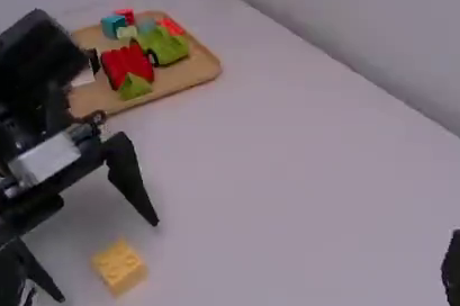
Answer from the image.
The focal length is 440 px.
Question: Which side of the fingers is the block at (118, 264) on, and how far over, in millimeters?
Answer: That's 99mm left.

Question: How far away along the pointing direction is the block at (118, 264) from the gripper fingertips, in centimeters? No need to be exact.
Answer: It's 20cm.

